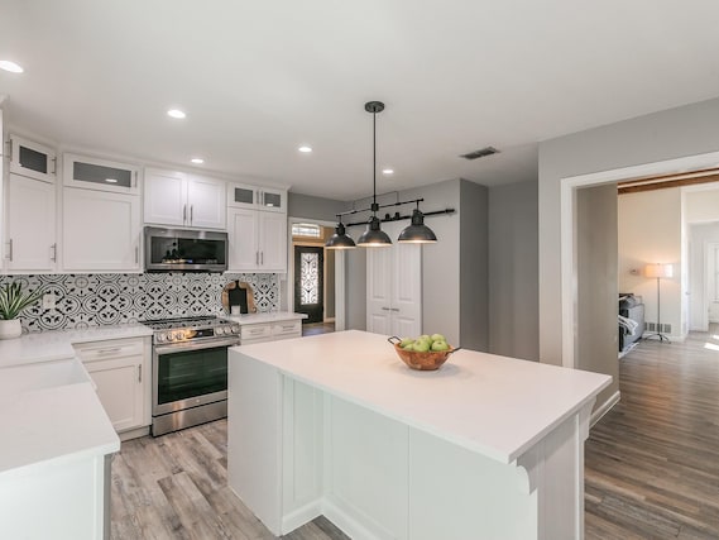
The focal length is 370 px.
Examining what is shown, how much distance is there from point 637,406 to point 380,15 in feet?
14.6

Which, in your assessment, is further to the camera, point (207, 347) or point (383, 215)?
point (383, 215)

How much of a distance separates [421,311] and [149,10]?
12.2ft

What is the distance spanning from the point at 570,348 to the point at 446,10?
2.51 metres

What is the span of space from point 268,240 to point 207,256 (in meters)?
0.77

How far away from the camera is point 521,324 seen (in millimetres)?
4509

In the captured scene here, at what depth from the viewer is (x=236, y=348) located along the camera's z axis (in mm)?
2446

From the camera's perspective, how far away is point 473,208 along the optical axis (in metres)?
4.45

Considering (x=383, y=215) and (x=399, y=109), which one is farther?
(x=383, y=215)

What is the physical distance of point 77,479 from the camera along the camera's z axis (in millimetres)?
1141

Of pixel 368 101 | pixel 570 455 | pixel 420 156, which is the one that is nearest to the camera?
pixel 570 455

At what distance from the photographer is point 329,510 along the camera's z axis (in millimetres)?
2191

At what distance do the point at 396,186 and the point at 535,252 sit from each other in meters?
1.82

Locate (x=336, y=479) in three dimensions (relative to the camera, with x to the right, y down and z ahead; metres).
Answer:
(-0.14, 1.23, 2.18)

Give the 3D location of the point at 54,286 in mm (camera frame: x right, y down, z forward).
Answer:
(-2683, 145, 3221)

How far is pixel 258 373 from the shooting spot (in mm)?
2194

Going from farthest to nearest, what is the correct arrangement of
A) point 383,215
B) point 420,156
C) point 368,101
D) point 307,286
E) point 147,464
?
1. point 307,286
2. point 383,215
3. point 420,156
4. point 147,464
5. point 368,101

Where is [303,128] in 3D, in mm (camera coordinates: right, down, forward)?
(-410, -1037, 2713)

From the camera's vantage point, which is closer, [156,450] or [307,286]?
[156,450]

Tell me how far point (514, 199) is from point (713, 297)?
8565mm

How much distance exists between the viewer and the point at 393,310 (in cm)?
477

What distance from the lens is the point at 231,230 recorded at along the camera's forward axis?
3990 millimetres

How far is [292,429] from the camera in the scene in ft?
6.89
